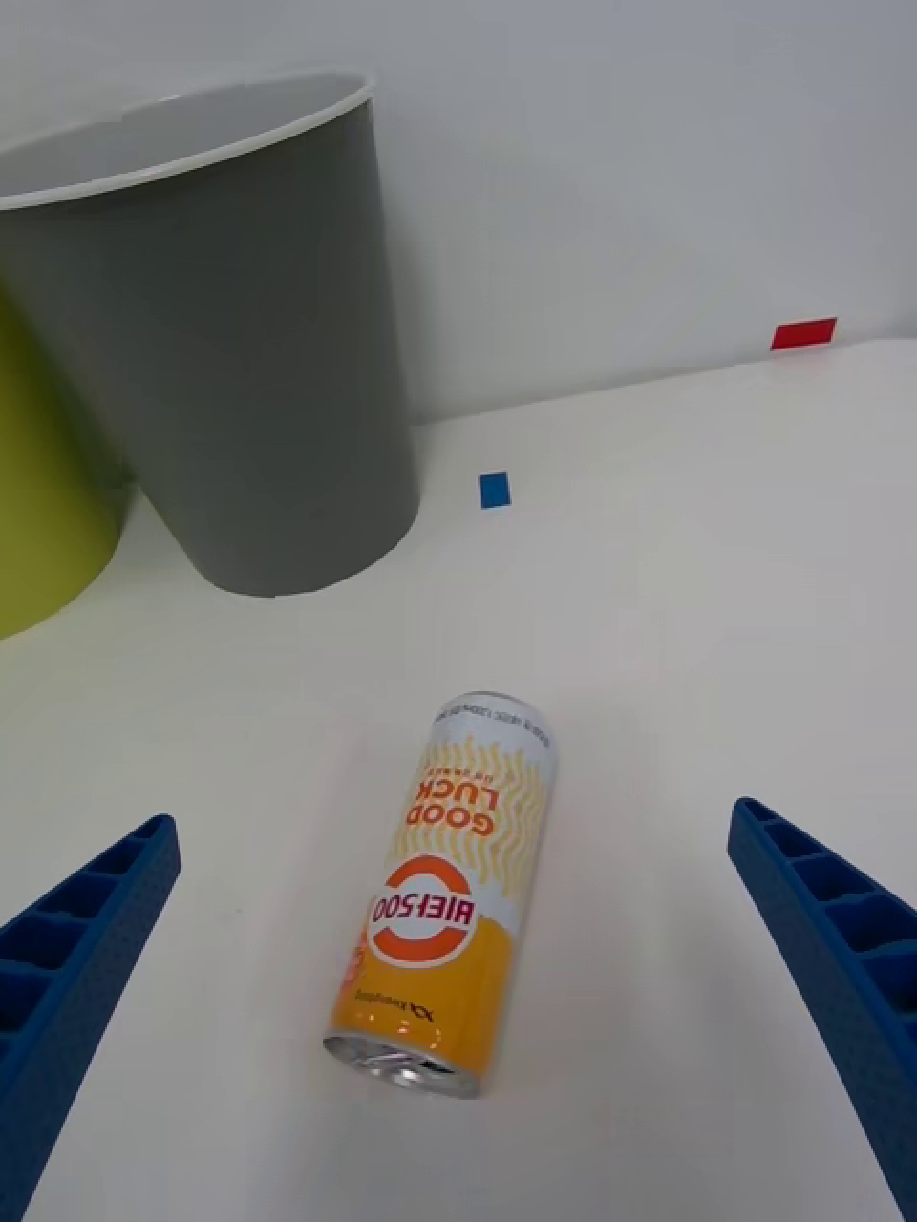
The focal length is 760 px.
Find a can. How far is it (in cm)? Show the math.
Location: (442, 894)
Edges: (400, 1084), (506, 695)
Size in the image = √((506 - 400)² + (1084 - 695)²) = 403 px
Real size ≈ 14.1 cm
Depth = focal length · real size / size in the image = 760 · 14.1 / 403 = 26.6 cm
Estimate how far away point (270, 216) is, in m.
0.302
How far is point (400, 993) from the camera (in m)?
0.223
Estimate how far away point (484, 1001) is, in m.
0.232
